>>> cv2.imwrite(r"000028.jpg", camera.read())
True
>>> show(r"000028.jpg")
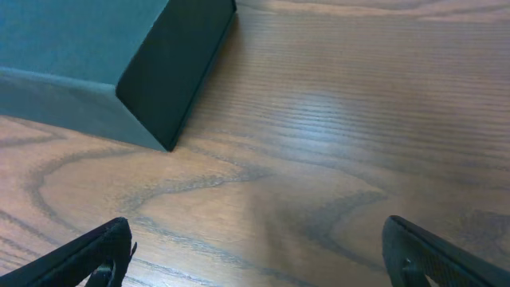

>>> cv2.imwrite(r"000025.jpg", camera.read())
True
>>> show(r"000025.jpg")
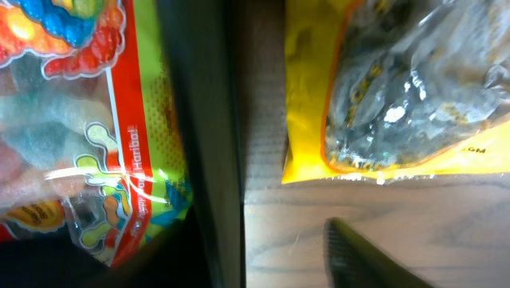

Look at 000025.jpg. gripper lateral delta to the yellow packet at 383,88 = right: 0.043 meters
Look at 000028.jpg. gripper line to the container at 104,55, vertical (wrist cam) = up: 0.054 meters
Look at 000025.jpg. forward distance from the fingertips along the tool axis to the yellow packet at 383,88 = 0.013 meters
